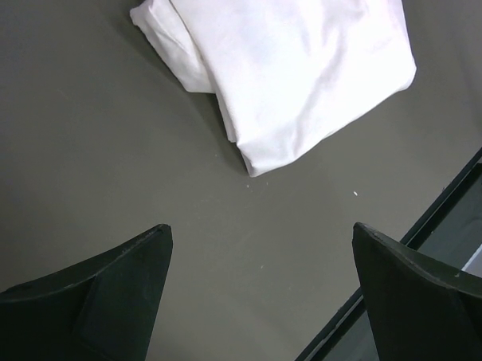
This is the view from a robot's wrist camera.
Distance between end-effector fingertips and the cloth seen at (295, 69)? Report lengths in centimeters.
17.3 cm.
